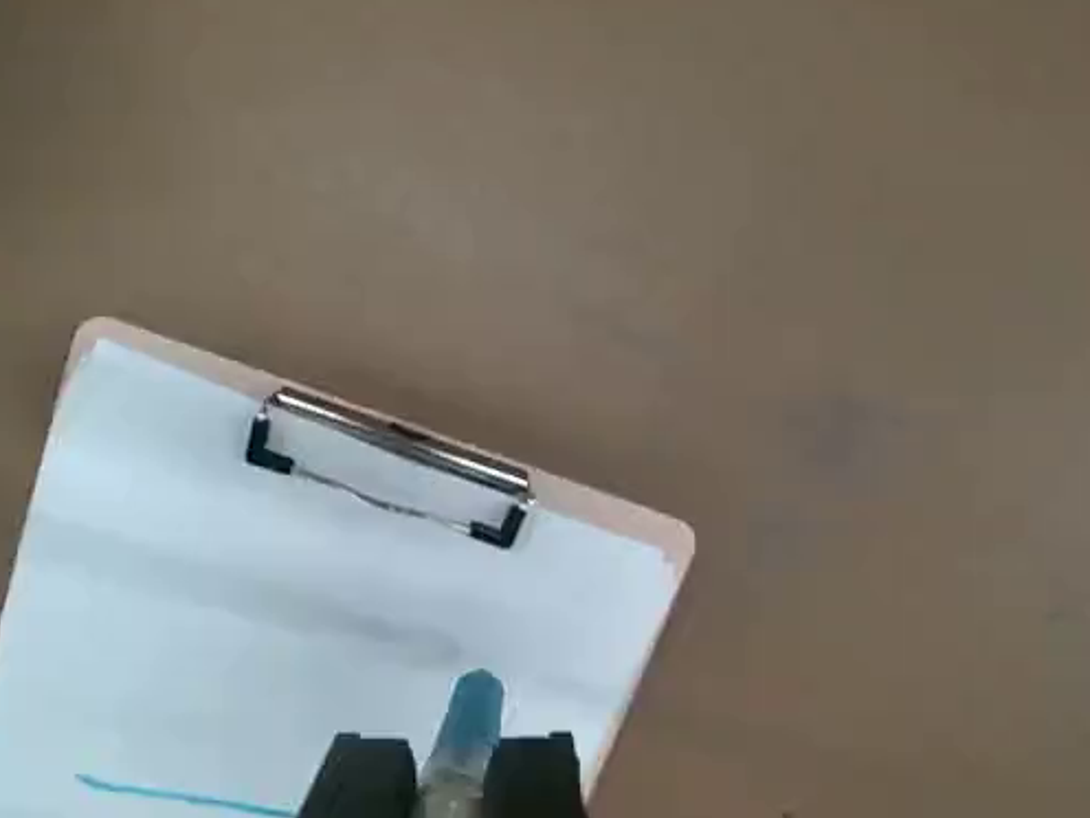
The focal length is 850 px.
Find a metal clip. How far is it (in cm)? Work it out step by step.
Pixel: (390, 462)
Endpoints: (252, 417), (531, 514)
Size in the image = sqrt((531 - 252)^2 + (514 - 417)^2) = 295 px
Actual size: about 9.8 cm
Depth = focal length * actual size / size in the image = 850 * 9.8 / 295 = 28.2 cm
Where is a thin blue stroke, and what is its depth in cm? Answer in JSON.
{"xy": [183, 797], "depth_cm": 30.9}
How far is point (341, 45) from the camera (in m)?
0.265
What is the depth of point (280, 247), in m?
0.276
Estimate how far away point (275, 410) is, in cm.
28.1
